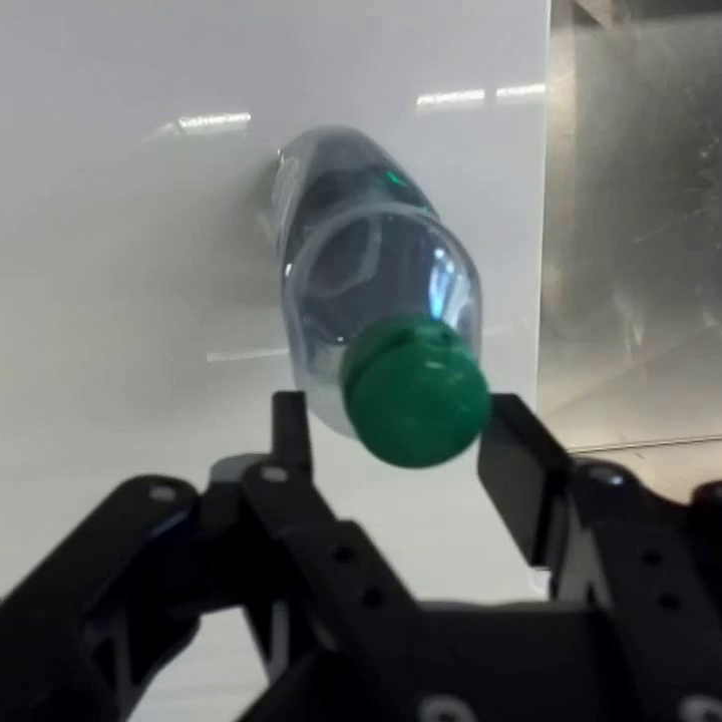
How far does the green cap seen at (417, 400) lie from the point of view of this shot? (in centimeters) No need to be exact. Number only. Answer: 15
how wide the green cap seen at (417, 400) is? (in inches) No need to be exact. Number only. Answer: 1
